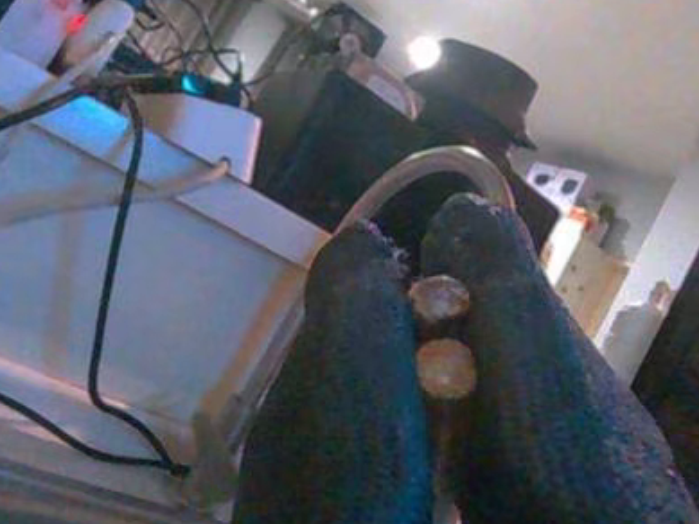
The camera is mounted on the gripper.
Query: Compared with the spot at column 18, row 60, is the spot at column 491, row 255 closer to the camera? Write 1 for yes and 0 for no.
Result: 1
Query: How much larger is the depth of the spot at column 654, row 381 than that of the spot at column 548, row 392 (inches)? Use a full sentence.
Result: The additional distance from the camera to the spot at column 654, row 381, beyond the spot at column 548, row 392, is 23 inches.
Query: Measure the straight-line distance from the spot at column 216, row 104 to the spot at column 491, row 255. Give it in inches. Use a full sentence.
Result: The straight-line distance between the spot at column 216, row 104 and the spot at column 491, row 255 is 18 inches.
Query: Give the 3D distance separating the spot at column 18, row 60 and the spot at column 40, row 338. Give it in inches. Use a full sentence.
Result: In the real scene, the spot at column 18, row 60 and the spot at column 40, row 338 are separated by 8 inches, point to point.
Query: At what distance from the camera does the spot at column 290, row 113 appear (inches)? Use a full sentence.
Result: The distance between the lens and the spot at column 290, row 113 is 29 inches.
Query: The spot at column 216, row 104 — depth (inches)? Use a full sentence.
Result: Measured from the camera, the spot at column 216, row 104 is 20 inches away.
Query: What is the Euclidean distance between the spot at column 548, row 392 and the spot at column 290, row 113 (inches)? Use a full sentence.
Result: Measured point to point, the spot at column 548, row 392 and the spot at column 290, row 113 are 27 inches apart.
